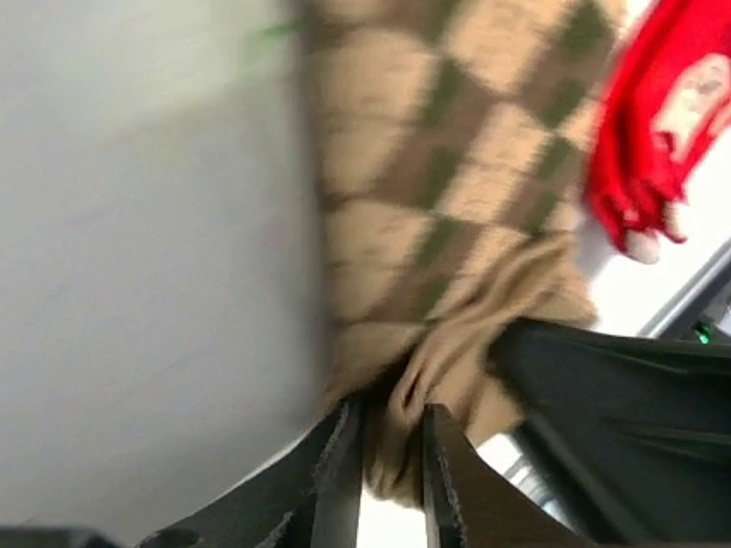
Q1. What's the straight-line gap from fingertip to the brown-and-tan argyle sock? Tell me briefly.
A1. Looks like 8.0 centimeters.

